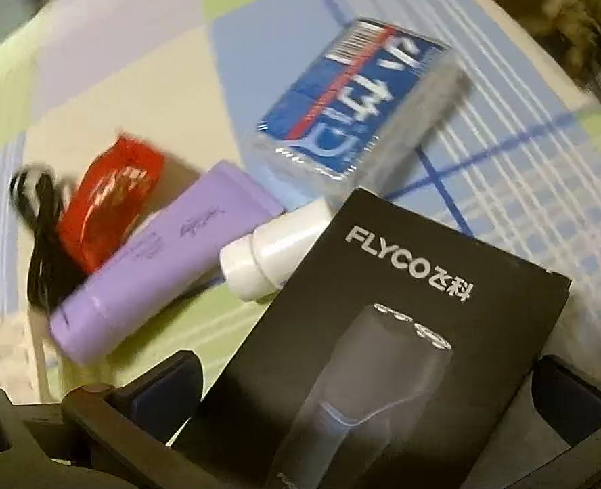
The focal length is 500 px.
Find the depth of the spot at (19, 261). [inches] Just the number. 11
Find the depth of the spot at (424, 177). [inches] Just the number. 9
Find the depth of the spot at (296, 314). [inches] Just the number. 6
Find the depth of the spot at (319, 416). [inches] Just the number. 6
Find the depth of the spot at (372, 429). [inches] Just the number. 5
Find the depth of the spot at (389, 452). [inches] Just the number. 5
